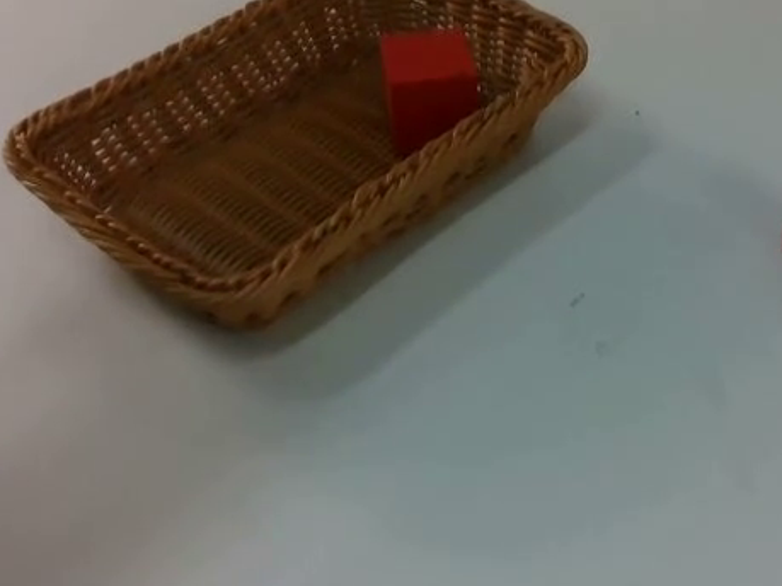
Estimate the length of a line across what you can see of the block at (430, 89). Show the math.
Real size ~ 5.0 cm
Edges: (387, 95), (477, 84)
Size in the image = sqrt((477 - 387)**2 + (95 - 84)**2) = 91 px
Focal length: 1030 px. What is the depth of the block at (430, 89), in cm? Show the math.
Distance = focal length * real size / size in the image = 1030 * 5.0 / 91 = 56.6 cm
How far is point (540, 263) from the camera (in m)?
0.574
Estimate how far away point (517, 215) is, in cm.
60.1
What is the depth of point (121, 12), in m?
0.756
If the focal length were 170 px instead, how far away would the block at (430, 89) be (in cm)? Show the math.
Distance = focal length * real size / size in the image = 170 * 5.0 / 91 = 9.3 cm
